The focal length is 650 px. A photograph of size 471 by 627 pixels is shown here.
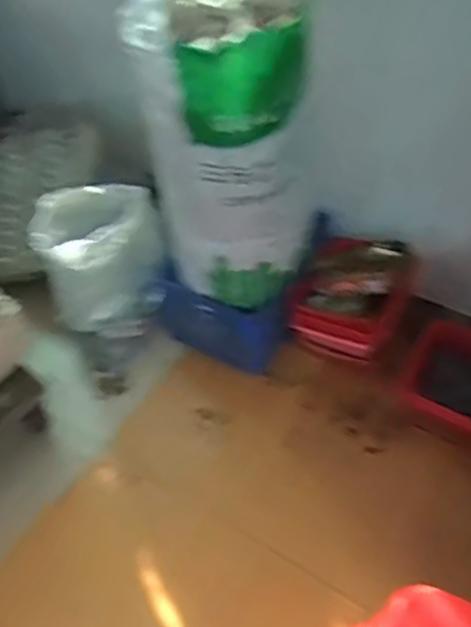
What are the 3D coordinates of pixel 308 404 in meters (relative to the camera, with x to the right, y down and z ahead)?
(0.201, 0.251, 1.797)

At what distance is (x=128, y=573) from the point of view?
1.518 meters

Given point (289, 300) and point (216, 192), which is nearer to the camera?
point (216, 192)

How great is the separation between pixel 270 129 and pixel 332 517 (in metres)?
0.981

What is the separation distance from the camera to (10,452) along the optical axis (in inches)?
68.30

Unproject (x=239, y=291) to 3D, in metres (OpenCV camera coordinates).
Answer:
(0.010, -0.058, 1.709)

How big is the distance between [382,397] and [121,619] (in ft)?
2.789

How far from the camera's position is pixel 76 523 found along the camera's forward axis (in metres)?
1.565

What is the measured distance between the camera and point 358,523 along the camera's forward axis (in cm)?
165.6

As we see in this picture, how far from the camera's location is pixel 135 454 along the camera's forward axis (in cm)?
169.1

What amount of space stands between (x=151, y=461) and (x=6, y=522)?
422mm

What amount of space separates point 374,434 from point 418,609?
2.476 feet

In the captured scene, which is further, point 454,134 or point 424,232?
point 424,232

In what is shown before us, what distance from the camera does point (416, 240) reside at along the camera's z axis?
1.819 meters

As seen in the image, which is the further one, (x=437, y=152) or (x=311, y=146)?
(x=311, y=146)

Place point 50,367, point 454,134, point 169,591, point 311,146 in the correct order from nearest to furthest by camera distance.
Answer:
1. point 454,134
2. point 169,591
3. point 311,146
4. point 50,367

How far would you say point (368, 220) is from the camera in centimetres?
182.1

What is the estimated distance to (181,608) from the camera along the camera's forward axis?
1.472 metres

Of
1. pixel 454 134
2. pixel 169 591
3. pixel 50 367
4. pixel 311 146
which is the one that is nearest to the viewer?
pixel 454 134

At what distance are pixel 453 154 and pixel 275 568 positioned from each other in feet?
3.361

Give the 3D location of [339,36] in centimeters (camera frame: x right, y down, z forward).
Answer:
(19.9, -53.1, 124.9)

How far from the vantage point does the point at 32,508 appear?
1736mm

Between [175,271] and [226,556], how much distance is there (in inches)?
29.17
